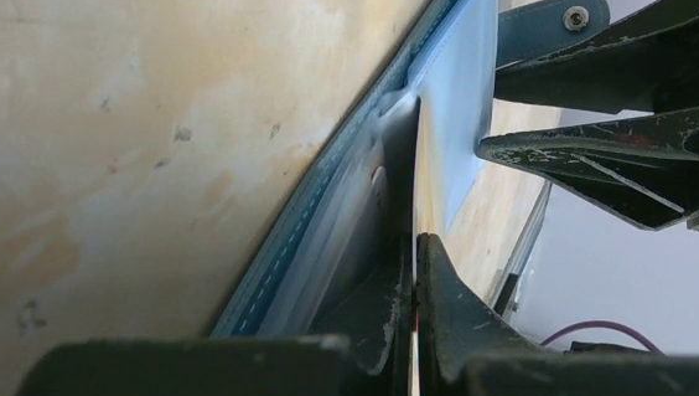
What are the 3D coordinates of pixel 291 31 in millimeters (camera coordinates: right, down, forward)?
(-10, -29, 93)

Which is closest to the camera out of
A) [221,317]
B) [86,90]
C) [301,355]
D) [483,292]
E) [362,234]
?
[301,355]

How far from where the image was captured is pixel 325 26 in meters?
0.102

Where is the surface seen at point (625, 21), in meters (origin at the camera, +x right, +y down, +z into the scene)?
(0.095, -0.061, 0.172)

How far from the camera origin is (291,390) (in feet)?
0.107

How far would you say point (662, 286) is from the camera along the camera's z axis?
0.684m

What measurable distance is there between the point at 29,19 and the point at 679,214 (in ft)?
0.679

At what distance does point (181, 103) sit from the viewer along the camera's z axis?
0.076m

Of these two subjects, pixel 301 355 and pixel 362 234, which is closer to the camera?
pixel 301 355

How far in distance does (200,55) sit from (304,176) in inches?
1.58

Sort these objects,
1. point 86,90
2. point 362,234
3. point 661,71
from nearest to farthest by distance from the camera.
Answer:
point 86,90 → point 362,234 → point 661,71

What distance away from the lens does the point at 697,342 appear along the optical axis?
0.689 metres

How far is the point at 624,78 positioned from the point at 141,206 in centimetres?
17.6

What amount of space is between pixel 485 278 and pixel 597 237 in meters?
0.392

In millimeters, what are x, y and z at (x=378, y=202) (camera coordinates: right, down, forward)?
(7, 1, 131)

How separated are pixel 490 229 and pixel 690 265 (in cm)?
47.3

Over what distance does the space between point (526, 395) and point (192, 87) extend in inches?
2.46

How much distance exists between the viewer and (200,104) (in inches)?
3.12

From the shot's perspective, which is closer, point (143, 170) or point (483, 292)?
point (143, 170)

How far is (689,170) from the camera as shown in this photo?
179 mm

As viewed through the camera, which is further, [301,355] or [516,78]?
[516,78]

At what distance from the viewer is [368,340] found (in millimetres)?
78

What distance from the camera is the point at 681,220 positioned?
189 mm
